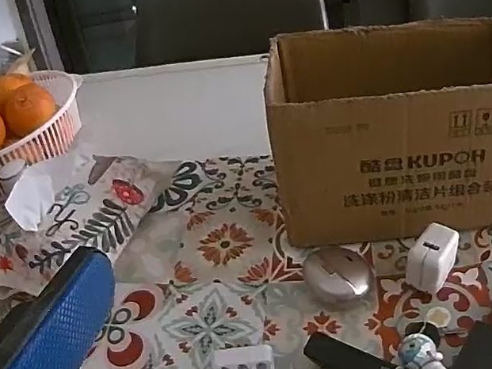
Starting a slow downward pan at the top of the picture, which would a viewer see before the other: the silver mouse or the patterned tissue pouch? the patterned tissue pouch
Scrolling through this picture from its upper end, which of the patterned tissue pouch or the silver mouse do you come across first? the patterned tissue pouch
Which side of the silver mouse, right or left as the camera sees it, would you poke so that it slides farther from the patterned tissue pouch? left
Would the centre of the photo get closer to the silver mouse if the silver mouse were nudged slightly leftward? yes
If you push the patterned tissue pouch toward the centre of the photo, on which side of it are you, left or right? left
